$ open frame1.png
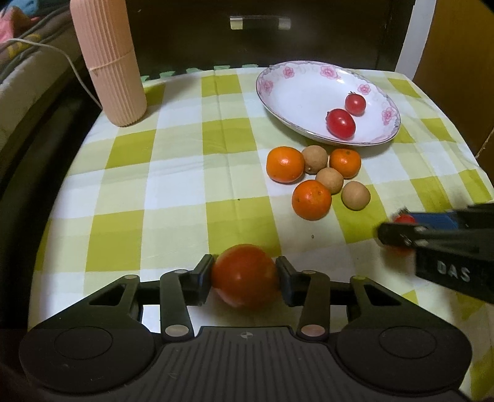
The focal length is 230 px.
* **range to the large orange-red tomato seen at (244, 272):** 11.9 cm
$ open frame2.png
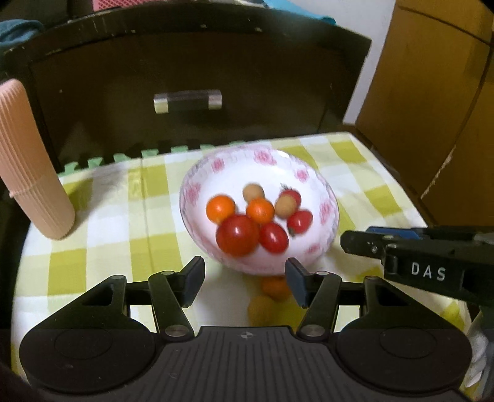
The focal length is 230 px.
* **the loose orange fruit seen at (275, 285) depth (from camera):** 20.2 cm
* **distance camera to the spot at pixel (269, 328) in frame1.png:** 6.2 cm
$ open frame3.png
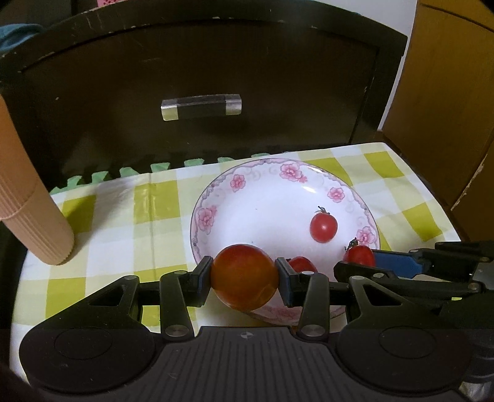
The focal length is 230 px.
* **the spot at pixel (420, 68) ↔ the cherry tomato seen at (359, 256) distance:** 80.1 cm
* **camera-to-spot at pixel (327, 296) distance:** 8.1 cm
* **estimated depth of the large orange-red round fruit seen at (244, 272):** 11.9 cm
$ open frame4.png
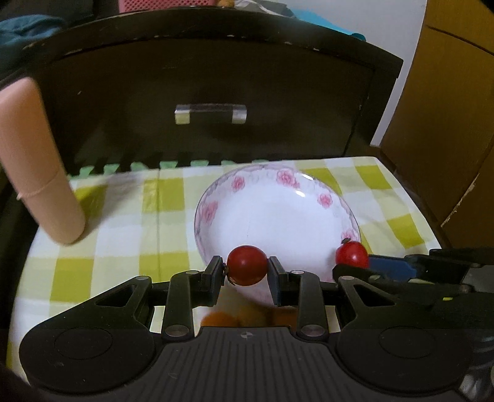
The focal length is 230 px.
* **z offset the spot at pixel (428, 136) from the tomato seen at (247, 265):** 43.3 cm
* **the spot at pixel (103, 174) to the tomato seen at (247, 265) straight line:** 26.6 cm
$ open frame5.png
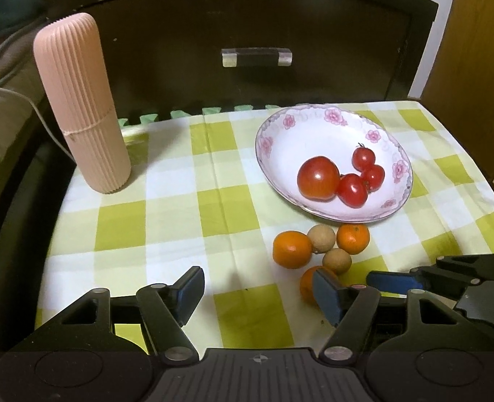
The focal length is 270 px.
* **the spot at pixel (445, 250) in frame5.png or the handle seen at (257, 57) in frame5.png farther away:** the handle seen at (257, 57) in frame5.png
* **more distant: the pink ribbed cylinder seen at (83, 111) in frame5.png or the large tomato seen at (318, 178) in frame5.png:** the large tomato
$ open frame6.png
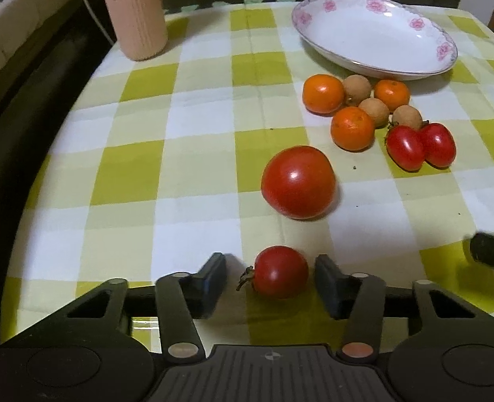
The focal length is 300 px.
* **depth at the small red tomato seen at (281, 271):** 14.0 cm
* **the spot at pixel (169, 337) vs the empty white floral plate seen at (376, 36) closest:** the spot at pixel (169, 337)
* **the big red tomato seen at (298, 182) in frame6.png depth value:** 15.2 cm
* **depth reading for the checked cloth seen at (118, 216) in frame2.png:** 24.4 cm
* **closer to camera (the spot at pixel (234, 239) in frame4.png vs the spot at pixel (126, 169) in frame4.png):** the spot at pixel (234, 239) in frame4.png
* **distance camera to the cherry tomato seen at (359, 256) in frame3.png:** 15.3 cm
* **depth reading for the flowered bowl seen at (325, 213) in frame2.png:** 25.9 cm
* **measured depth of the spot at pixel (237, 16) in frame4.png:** 18.5 cm
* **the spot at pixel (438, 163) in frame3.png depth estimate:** 53.9 cm
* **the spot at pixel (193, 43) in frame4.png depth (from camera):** 20.3 cm
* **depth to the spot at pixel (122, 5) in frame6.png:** 22.0 cm
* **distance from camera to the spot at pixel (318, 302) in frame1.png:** 7.8 cm
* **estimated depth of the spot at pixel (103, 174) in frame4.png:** 28.5 cm
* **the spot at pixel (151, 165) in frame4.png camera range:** 31.1 cm
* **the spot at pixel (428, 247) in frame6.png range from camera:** 16.0 cm
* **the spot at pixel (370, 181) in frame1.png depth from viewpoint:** 20.7 cm
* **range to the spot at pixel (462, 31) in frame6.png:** 28.3 cm
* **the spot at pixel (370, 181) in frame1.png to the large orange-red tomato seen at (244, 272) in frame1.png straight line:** 16.5 cm
